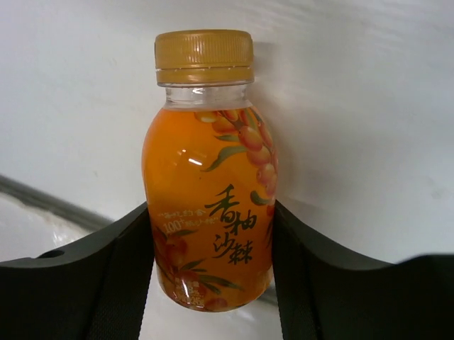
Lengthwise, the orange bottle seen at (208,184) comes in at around 11.1 cm.
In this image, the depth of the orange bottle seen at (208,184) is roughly 9.9 cm.
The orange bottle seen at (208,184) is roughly 5.4 cm across.
